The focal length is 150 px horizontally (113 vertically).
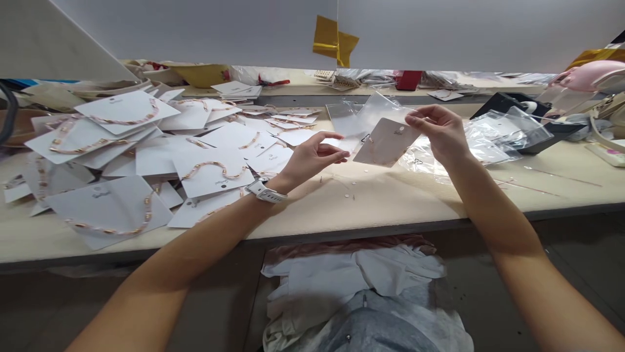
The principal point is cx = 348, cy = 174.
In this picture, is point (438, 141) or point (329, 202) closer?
point (438, 141)

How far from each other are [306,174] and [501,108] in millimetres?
519

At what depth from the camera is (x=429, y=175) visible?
311 millimetres

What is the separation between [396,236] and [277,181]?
13.40 inches

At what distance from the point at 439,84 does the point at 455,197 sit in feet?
2.202

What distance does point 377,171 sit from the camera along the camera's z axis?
1.036ft

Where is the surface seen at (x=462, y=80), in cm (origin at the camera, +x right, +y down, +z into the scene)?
(53.7, -58.8, 72.6)

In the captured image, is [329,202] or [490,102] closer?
[329,202]

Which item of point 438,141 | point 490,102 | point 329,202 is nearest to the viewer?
point 438,141

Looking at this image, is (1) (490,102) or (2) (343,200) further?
(1) (490,102)

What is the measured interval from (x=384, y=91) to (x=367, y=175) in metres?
0.566

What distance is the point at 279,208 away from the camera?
0.821 ft

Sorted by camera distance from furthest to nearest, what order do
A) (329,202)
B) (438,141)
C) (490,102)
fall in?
(490,102) > (329,202) > (438,141)

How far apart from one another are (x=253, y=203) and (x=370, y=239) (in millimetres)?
316

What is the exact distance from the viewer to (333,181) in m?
0.292

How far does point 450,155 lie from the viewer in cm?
21.8

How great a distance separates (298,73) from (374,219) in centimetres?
88.8

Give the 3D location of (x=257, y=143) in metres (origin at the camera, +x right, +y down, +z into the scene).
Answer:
(-0.185, -0.085, 0.316)

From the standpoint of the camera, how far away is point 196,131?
0.964ft

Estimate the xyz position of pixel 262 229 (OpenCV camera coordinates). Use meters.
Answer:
(-0.126, 0.107, 0.228)

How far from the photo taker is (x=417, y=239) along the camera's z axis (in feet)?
1.271

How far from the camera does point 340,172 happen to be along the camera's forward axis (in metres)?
0.309

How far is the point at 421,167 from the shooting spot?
1.064ft
